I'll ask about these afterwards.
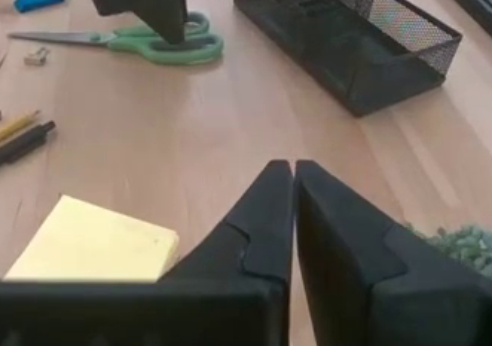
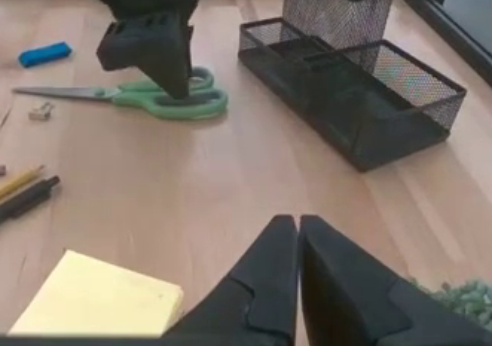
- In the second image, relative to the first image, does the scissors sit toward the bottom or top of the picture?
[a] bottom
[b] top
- a
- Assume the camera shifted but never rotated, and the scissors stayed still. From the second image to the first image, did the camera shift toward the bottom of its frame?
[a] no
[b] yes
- b
